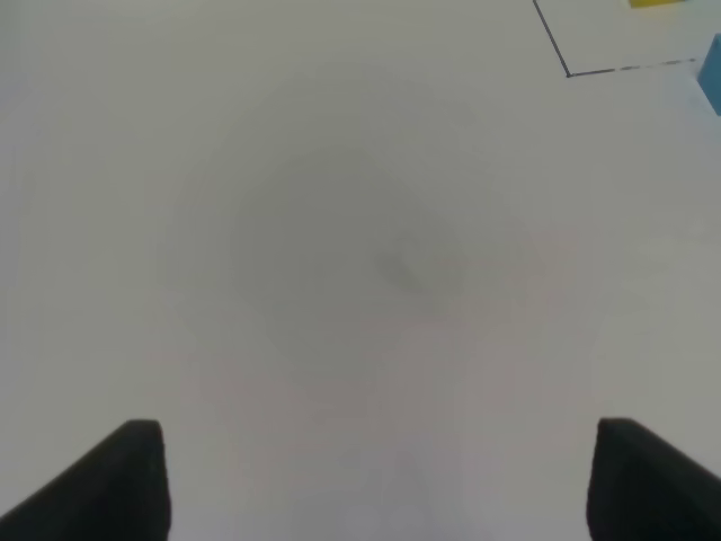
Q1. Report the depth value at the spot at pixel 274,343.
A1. 39.7 cm.

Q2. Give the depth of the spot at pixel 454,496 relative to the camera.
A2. 34.2 cm.

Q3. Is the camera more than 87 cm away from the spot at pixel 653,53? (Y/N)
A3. N.

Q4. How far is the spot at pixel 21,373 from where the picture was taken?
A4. 39.5 cm.

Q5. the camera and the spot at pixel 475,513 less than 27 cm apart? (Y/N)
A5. N.

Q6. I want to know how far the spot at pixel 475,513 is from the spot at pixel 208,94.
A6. 35.5 cm.

